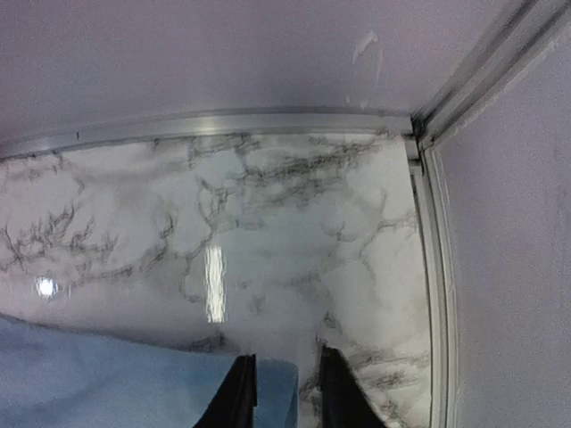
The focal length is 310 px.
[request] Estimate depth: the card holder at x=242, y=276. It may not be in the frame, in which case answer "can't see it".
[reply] can't see it
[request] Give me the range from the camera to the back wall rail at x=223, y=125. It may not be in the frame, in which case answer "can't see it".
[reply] ~27.1 centimeters.
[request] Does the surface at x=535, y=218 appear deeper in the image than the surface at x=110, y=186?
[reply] No.
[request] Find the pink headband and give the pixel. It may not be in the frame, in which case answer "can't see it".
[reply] can't see it
